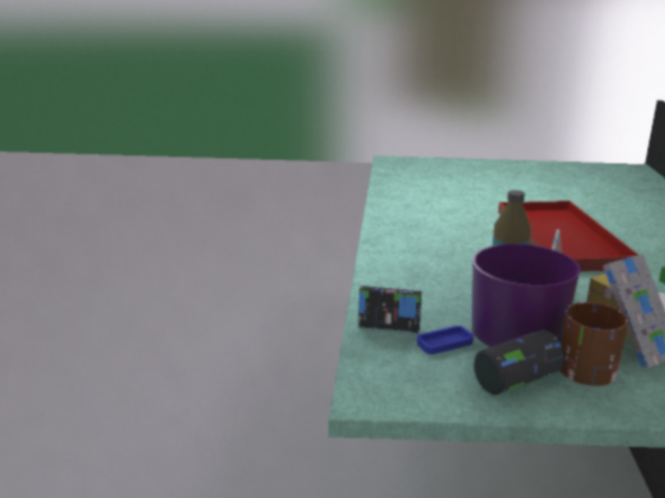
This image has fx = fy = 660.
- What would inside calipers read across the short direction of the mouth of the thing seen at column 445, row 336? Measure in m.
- roughly 0.036 metres
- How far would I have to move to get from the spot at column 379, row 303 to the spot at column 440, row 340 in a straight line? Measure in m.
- roughly 0.116 metres
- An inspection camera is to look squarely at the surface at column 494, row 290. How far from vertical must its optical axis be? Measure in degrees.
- roughly 87 deg
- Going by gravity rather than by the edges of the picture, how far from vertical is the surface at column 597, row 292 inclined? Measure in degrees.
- roughly 0 deg
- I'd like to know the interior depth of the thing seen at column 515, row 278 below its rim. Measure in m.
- roughly 0.121 metres
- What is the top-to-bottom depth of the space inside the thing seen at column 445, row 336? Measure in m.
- roughly 0.008 metres
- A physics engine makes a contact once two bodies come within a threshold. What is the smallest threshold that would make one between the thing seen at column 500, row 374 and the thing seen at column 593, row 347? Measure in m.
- roughly 0.009 metres
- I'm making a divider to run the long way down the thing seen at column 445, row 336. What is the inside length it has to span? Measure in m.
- roughly 0.077 metres
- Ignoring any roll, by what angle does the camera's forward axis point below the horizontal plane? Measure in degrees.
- roughly 22 deg
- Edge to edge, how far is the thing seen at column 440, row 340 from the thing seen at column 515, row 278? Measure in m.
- roughly 0.011 metres
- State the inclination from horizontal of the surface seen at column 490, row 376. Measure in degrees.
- roughly 90 deg
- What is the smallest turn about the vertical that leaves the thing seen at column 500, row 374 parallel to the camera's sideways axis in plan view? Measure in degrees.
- roughly 28 deg
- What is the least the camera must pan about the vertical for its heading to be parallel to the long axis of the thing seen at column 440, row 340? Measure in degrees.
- roughly 68 deg
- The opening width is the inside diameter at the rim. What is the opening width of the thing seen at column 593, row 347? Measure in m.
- roughly 0.083 metres
